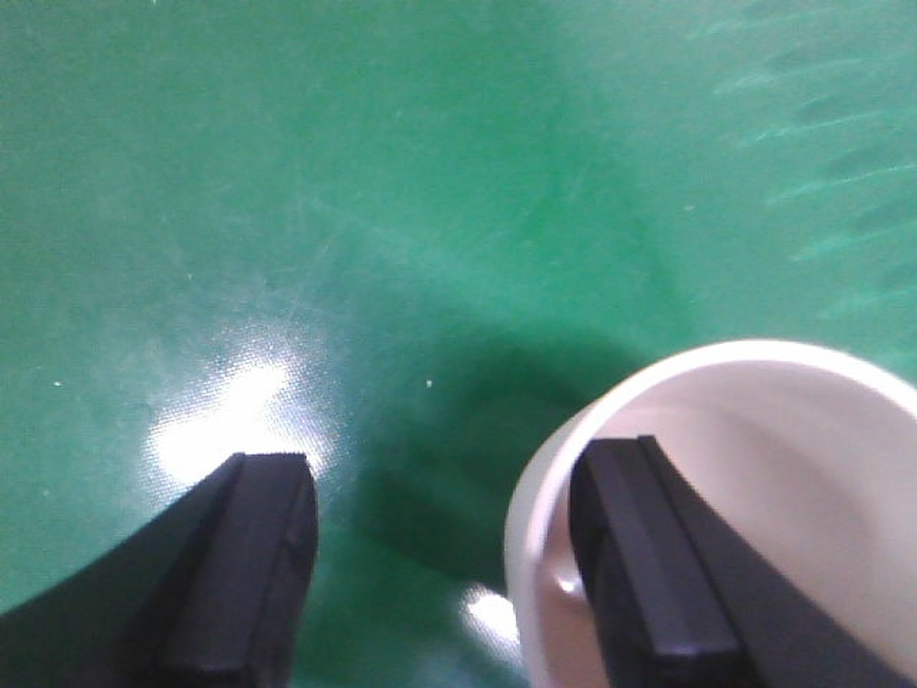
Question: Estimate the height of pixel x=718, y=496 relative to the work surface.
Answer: ~4.9 cm

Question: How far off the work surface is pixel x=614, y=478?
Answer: ~11.2 cm

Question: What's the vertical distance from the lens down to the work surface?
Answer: ~21.5 cm

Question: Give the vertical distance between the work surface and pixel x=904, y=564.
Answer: ~8.8 cm

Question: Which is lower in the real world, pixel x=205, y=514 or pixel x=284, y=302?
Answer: Pixel x=284, y=302

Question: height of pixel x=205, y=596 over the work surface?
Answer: ~12.9 cm

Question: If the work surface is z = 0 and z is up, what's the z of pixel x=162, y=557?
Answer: ~12.8 cm

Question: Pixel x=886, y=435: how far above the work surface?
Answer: ~9.3 cm

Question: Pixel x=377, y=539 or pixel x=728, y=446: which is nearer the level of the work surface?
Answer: Pixel x=377, y=539

